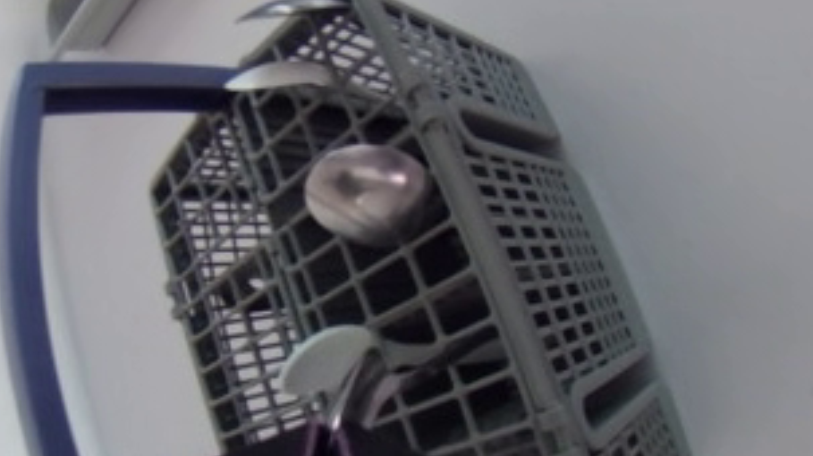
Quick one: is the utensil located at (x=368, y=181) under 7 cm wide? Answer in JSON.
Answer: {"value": true}
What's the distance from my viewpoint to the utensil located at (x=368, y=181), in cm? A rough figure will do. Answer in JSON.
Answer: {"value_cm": 16}
